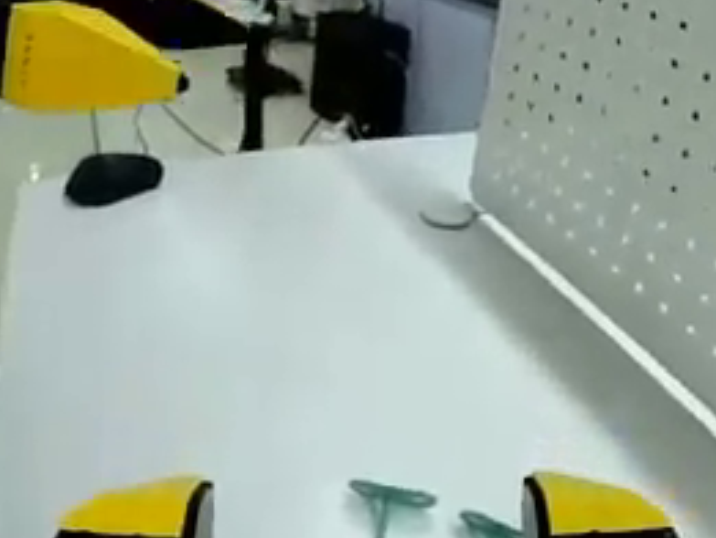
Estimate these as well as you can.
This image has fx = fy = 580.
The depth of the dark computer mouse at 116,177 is 50.7cm.
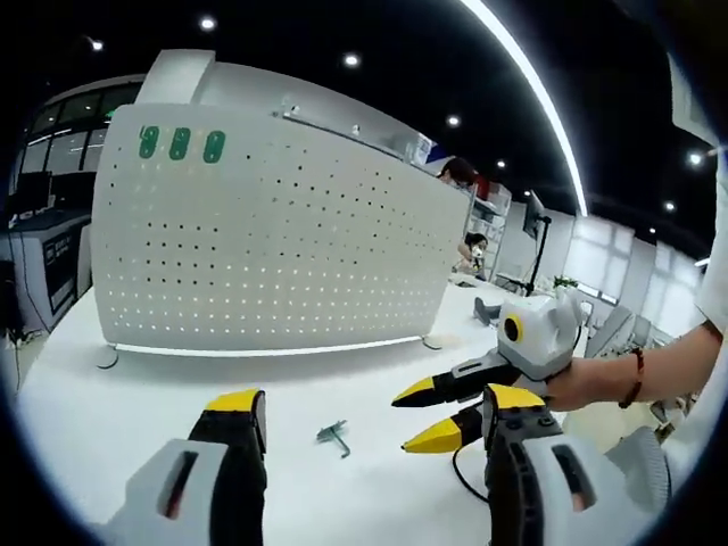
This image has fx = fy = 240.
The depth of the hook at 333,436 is 25.0cm.
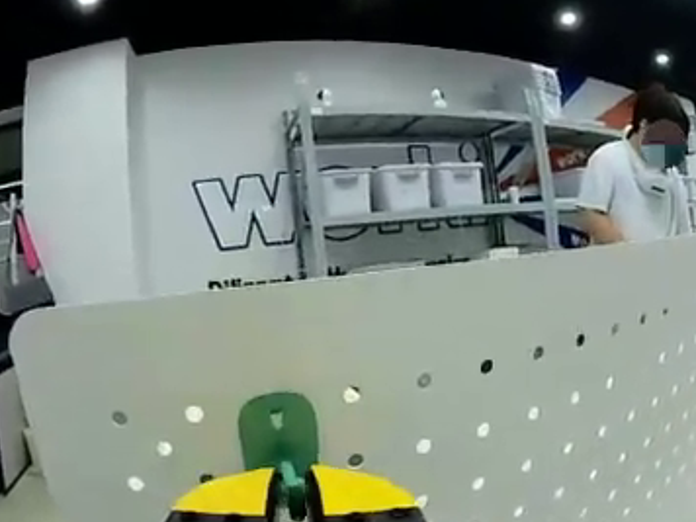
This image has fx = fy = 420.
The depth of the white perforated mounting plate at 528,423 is 15.0cm.
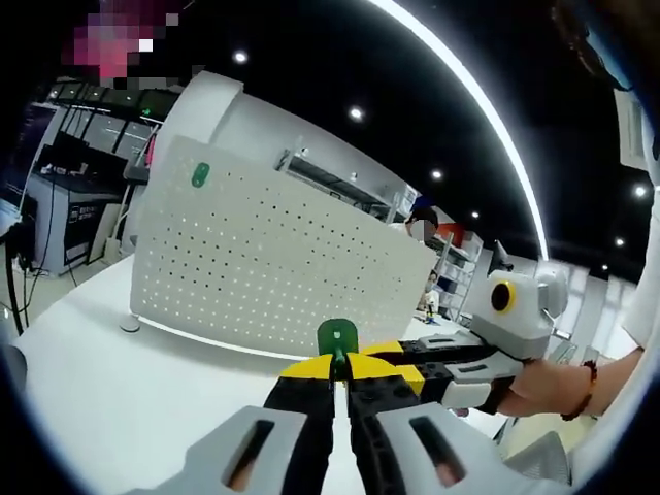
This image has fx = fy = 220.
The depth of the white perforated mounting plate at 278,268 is 41.1cm.
